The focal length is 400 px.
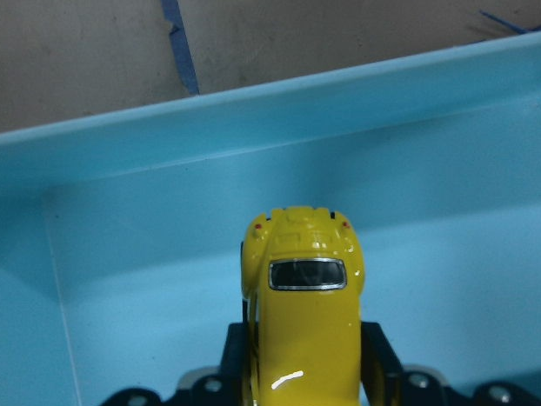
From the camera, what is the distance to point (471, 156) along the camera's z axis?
226 millimetres

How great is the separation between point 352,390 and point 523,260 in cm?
14.9

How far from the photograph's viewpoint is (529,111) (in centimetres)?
22.3

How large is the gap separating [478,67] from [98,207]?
21.1cm

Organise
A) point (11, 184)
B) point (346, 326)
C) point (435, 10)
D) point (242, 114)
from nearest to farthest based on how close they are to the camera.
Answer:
point (346, 326), point (242, 114), point (11, 184), point (435, 10)

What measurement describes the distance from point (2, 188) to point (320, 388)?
0.603ft

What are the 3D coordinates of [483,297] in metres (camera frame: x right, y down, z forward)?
(0.122, 0.054, 0.229)

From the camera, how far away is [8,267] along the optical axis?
0.213 metres

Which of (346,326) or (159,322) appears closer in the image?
(346,326)

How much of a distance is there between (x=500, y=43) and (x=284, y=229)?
0.098 metres

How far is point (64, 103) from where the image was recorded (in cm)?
24.7

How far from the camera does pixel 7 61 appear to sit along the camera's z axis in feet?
0.819

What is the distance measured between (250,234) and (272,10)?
149 mm

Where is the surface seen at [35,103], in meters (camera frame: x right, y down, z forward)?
(-0.145, -0.061, 0.248)

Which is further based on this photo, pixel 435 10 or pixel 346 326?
pixel 435 10

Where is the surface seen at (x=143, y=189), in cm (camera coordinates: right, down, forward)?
(-7.6, -0.8, 24.0)

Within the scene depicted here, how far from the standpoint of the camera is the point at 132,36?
0.798 feet

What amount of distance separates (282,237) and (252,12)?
0.154 m

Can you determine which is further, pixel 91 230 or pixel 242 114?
pixel 91 230

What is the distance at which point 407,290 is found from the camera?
0.760ft

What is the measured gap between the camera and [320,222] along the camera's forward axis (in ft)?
0.510

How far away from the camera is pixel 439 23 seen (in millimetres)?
228

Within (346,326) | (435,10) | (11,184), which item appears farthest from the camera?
(435,10)
